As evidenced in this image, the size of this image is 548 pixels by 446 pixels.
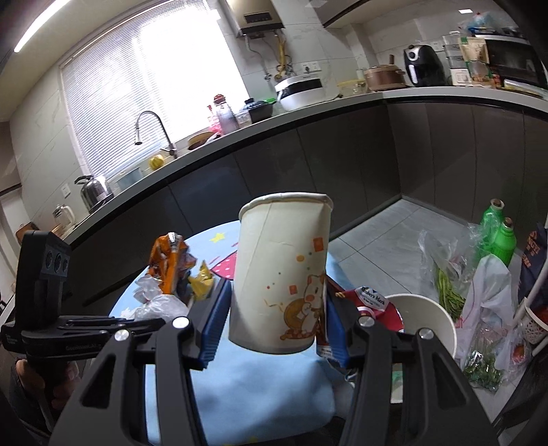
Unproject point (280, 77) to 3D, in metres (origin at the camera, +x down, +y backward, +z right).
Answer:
(-1.157, -1.316, 0.044)

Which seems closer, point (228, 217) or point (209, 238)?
point (209, 238)

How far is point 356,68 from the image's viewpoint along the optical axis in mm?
1428

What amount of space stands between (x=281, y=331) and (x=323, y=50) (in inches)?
79.66

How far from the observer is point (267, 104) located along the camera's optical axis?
1.185m

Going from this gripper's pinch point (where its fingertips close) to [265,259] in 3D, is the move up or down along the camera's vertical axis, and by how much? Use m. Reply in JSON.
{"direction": "up", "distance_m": 0.022}

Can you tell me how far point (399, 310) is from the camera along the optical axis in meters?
0.326

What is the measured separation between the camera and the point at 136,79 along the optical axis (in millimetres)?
982

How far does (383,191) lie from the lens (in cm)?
129.9

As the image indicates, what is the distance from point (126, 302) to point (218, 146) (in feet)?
2.415

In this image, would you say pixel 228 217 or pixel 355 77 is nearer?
pixel 228 217

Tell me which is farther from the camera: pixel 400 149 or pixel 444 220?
pixel 400 149

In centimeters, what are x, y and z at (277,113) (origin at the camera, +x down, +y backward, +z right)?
(-76.5, -126.6, 1.7)

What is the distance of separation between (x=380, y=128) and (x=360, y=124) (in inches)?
7.01

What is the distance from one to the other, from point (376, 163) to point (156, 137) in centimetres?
150.1

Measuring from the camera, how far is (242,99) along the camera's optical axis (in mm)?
1312

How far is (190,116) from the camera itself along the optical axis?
1.240 meters

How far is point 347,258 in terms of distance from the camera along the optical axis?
1.119 m

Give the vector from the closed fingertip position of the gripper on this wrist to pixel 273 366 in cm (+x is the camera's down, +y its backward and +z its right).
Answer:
(12.2, -7.5, -0.2)

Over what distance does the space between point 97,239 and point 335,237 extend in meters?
1.410

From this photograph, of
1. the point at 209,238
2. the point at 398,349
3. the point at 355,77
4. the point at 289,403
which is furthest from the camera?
the point at 355,77

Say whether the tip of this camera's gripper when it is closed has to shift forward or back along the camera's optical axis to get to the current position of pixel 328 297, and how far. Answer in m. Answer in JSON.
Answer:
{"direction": "back", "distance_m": 0.031}

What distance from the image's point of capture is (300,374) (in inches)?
7.37

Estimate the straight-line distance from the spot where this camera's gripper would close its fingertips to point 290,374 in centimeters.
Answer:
13.8

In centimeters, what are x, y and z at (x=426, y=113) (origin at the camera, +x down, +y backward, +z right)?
(-63.4, -81.1, 84.3)

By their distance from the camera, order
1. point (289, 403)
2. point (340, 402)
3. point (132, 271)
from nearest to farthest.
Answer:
point (289, 403), point (340, 402), point (132, 271)

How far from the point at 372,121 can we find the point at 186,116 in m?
1.231
